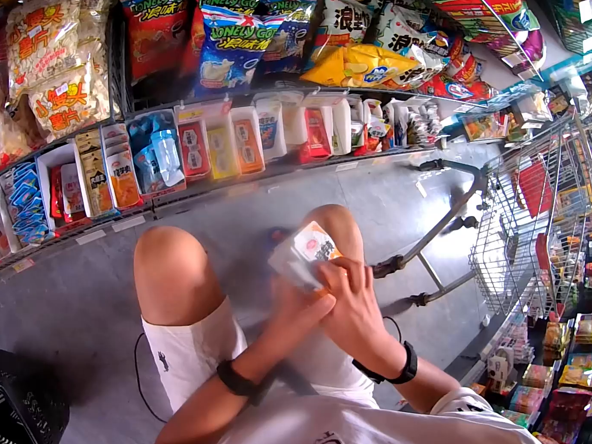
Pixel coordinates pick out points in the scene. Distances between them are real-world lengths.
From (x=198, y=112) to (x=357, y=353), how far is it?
45.6cm

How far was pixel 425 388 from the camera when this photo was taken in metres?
0.318

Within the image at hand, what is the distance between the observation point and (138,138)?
1.840ft

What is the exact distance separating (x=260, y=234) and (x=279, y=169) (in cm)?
23.5

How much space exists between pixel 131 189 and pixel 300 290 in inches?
19.48

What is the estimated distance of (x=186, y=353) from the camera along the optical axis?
1.037ft

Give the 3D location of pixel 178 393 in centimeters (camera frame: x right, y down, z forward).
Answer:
(-18.6, 26.4, 31.8)

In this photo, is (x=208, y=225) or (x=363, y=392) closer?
(x=363, y=392)

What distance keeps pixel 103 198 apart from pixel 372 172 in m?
1.006

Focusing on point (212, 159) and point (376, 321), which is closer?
point (376, 321)

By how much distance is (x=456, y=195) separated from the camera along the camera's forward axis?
1389mm

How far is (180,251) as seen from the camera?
333mm

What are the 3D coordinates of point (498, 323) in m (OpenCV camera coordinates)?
(1.323, 0.640, 1.243)

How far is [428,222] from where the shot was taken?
1206 mm

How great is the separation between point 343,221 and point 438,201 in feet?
3.628

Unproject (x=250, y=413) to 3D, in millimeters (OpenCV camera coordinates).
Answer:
(-74, 302, 333)

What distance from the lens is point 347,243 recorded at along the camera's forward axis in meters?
0.445

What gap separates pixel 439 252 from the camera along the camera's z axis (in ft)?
4.084

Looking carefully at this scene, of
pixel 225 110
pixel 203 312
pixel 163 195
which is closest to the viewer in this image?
pixel 203 312

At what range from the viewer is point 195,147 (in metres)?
0.646

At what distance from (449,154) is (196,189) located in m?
1.397

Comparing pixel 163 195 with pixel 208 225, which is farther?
pixel 208 225

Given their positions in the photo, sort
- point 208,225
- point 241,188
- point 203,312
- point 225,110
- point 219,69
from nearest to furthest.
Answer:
point 203,312 < point 219,69 < point 225,110 < point 241,188 < point 208,225
